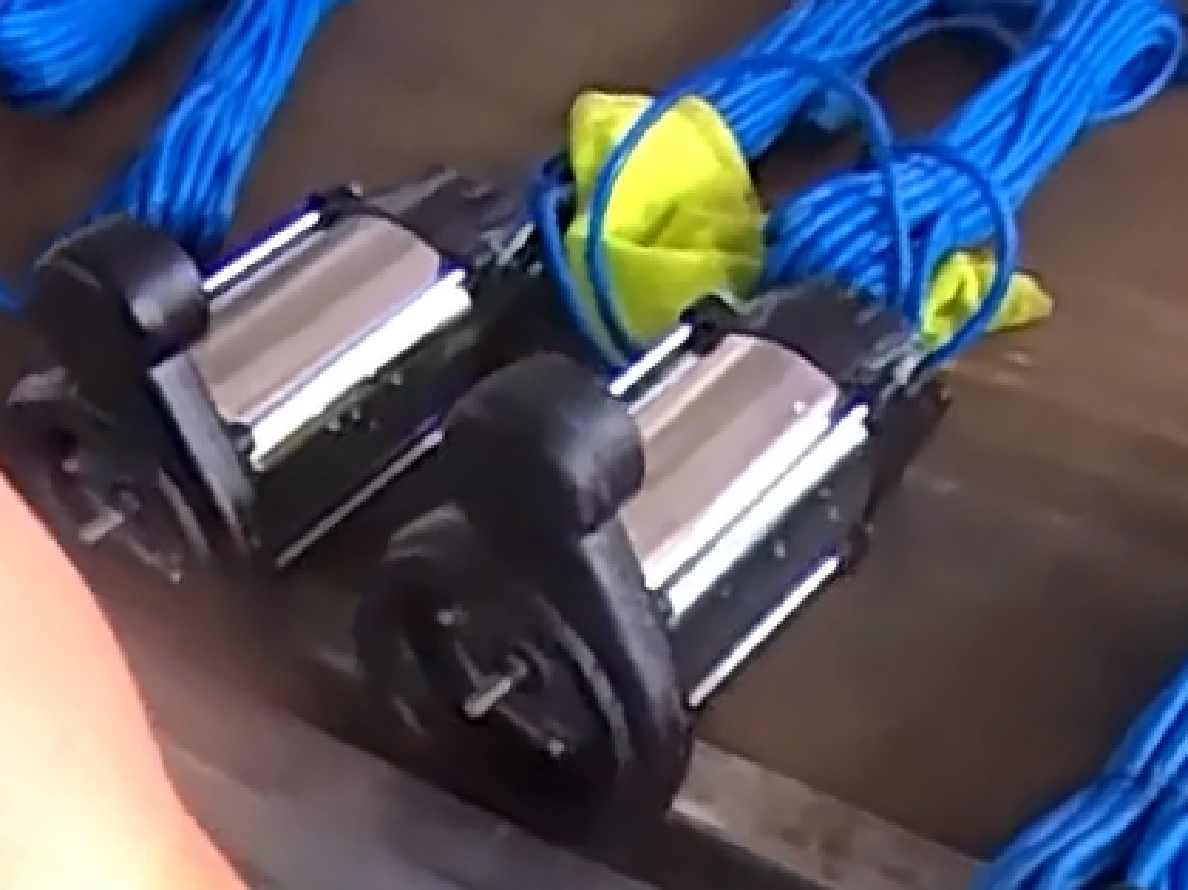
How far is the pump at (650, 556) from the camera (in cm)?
67.2
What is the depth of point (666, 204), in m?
0.84
